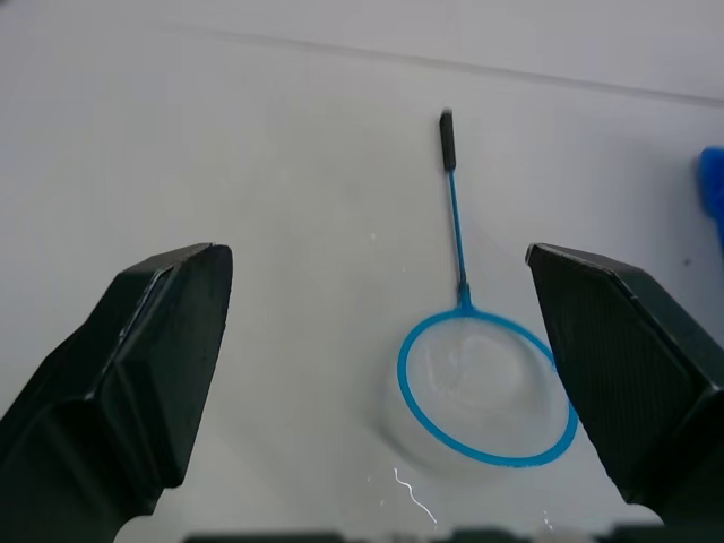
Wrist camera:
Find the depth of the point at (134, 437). 6.1 cm from the camera.
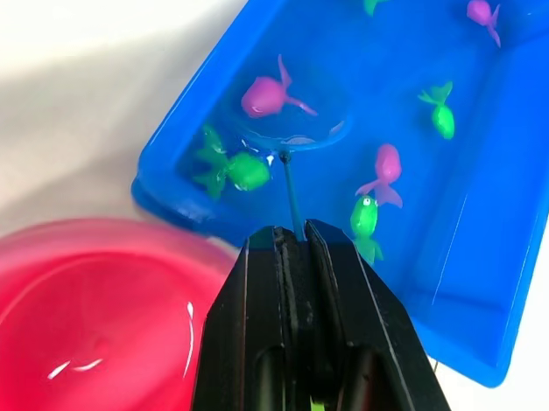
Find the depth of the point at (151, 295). 15.1 cm from the camera.
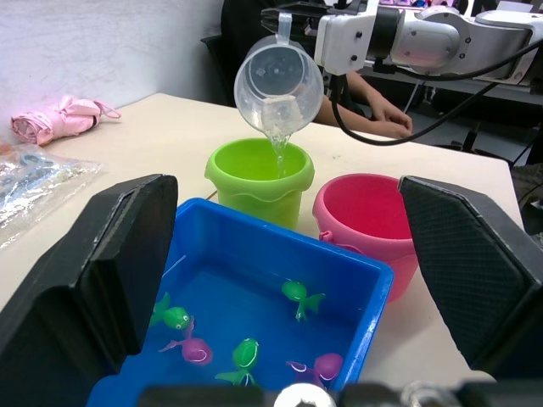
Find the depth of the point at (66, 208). 44.9 cm from the camera.
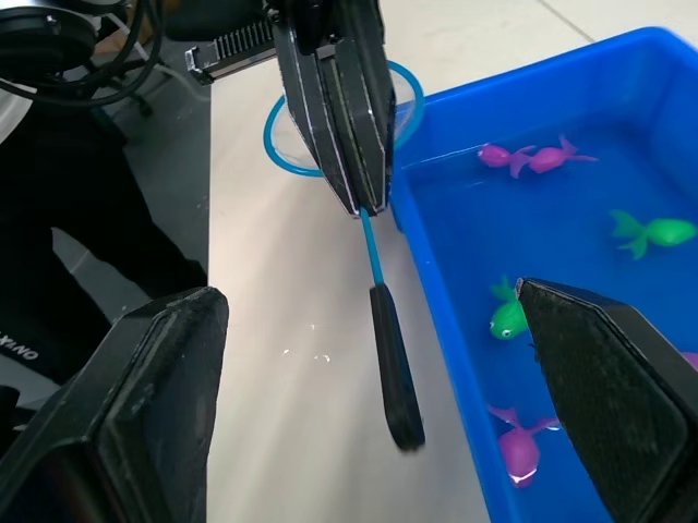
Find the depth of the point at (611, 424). 6.7 cm from the camera.
